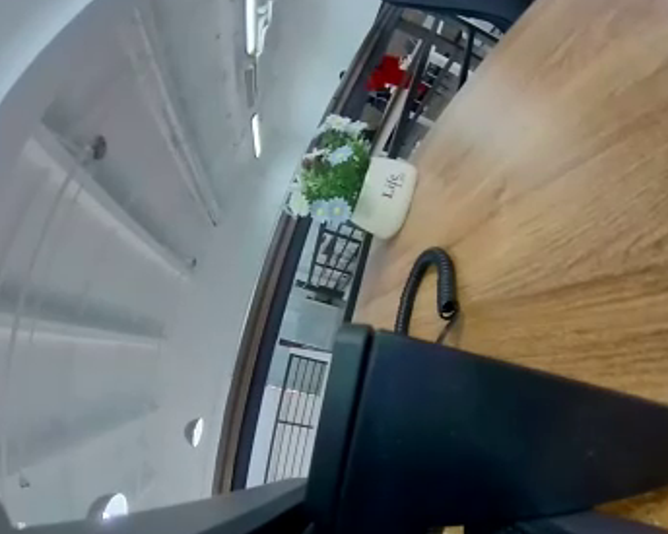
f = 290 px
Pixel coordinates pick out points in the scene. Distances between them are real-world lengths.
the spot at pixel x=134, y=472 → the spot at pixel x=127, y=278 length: 3.42 metres
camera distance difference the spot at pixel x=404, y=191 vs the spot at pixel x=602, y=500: 0.41 metres
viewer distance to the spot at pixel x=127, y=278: 4.24 metres
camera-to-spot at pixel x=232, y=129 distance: 5.49 metres
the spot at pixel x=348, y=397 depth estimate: 0.06 metres
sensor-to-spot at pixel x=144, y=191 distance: 4.05 metres
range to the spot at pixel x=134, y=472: 4.15 metres
